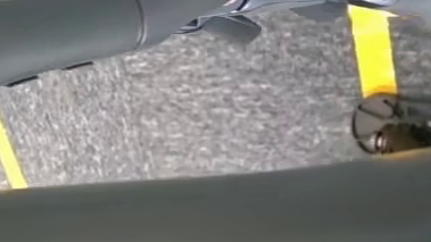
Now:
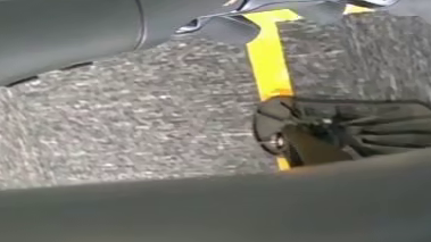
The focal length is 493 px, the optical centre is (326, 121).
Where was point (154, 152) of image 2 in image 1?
[248, 141]
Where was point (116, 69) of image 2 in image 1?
[219, 56]
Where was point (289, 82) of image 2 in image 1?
[394, 79]
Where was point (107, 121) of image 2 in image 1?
[206, 106]
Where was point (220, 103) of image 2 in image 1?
[320, 96]
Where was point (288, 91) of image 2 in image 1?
[392, 89]
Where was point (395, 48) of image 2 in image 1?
out of view
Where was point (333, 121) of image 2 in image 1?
out of view
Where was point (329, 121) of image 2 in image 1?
out of view
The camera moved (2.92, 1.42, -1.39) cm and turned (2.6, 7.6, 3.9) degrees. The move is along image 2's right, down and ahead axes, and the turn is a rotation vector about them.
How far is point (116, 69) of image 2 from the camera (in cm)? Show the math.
Same point in image 1: (219, 56)
Lens distortion: small
Without the rotation = (219, 56) rotated by (-2.6, -7.6, -3.9) degrees = (145, 86)
Shift in x = 145 − 116 = 29 px
Pixels from centre = 145 − 326 = -181 px
Depth = (focal length × move right − pixels from centre × move ahead) / shift = (493 × 2.92 − (-181) × (-1.39)) / 29 = (1439.56 − 251.59) / 29 = 1187.97 / 29 = 41.0 cm
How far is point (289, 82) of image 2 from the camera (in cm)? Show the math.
Same point in image 1: (394, 79)
Lens distortion: small
Without the rotation = (394, 79) rotated by (-2.6, -7.6, -3.9) degrees = (326, 99)
Shift in x = 326 − 289 = 37 px
Pixels from centre = 326 − 326 = 0 px
Depth = (focal length × move right − pixels from centre × move ahead) / shift = (493 × 2.92 − 0 × (-1.39)) / 37 = (1439.56 − 0) / 37 = 1439.56 / 37 = 38.9 cm
